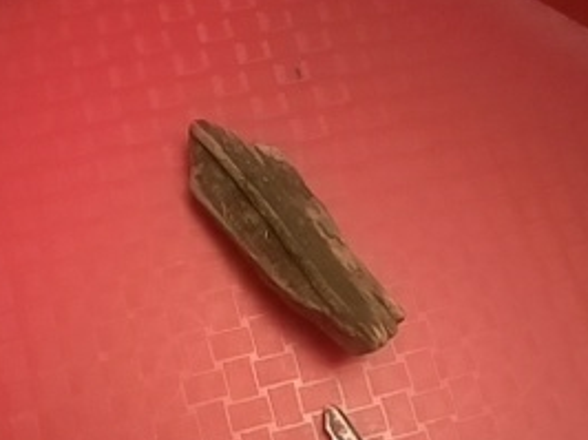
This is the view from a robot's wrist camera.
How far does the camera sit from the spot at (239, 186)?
It's about 17.7 cm away.
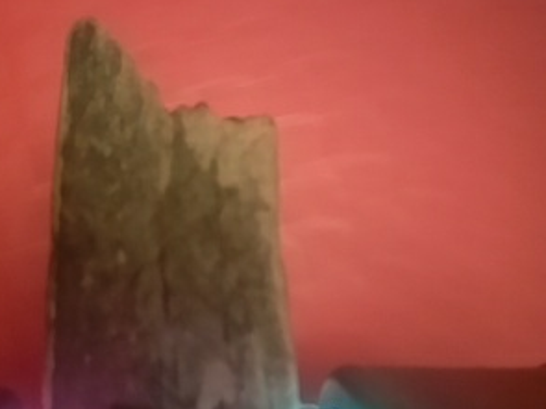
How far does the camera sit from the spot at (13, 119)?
It's about 10.6 cm away.
